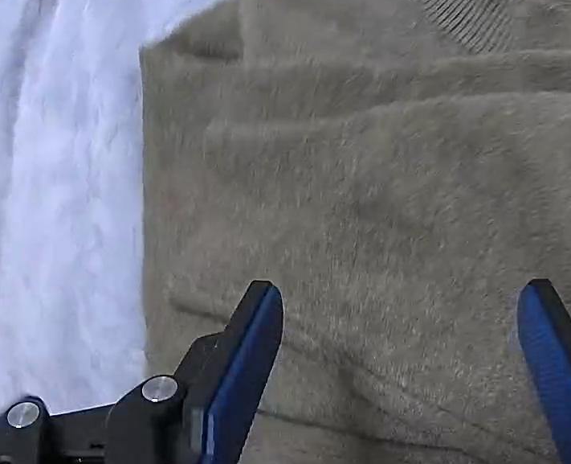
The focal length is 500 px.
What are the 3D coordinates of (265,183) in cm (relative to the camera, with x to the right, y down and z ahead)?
(-0.8, -1.9, 19.6)

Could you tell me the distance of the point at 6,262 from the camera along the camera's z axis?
0.343m

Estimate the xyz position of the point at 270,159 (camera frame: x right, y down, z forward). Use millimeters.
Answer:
(-6, -29, 196)

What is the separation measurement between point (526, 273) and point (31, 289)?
307 millimetres

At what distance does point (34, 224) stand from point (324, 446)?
9.94 inches

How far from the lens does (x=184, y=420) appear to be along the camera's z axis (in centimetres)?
7.7

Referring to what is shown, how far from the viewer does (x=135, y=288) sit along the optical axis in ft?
0.807

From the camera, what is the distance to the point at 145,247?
23.0 cm

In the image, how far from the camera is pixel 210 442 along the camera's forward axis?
0.240 feet

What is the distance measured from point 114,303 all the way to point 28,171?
0.498ft

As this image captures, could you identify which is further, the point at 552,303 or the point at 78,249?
the point at 78,249

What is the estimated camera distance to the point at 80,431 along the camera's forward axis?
3.01 inches

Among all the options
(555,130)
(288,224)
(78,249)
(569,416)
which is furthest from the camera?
(78,249)

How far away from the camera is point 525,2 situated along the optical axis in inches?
5.83

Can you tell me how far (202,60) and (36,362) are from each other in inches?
8.96

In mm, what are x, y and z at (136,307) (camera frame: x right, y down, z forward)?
(-77, 39, 243)

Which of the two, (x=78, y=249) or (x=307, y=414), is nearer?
(x=307, y=414)

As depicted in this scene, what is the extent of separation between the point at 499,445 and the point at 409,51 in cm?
14.3

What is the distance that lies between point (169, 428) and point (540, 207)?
116 mm

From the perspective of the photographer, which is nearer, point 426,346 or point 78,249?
point 426,346

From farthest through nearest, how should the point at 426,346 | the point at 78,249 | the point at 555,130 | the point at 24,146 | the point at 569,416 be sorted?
1. the point at 24,146
2. the point at 78,249
3. the point at 426,346
4. the point at 555,130
5. the point at 569,416

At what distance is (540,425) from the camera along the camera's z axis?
12.7 centimetres

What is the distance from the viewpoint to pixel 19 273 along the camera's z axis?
12.83 inches
